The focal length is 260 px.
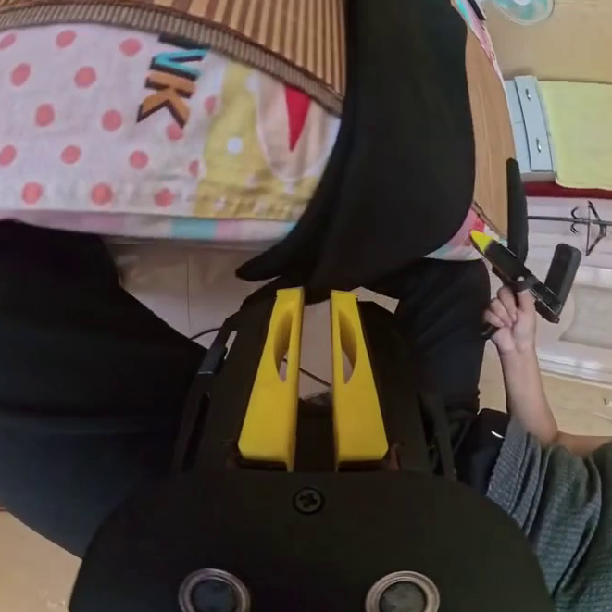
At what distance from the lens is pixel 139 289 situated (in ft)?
2.310

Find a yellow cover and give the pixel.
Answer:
(585, 135)

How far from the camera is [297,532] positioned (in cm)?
4.1

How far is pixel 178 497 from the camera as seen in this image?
0.046 metres

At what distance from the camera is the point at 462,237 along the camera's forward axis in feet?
1.392

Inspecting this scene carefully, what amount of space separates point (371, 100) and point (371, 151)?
0.042 m

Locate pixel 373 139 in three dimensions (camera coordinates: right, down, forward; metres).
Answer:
(0.051, -0.129, 0.174)

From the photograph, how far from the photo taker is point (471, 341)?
1.626ft

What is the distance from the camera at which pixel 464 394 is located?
46.2 cm

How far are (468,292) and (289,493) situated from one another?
63.0cm

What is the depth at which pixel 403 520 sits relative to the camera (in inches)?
1.63

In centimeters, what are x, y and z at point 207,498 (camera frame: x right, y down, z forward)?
(-2.2, 4.2, 4.6)

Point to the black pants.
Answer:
(400, 121)

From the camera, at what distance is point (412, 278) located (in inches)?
23.69

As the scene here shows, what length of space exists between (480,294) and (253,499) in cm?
65.7

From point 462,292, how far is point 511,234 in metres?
0.560
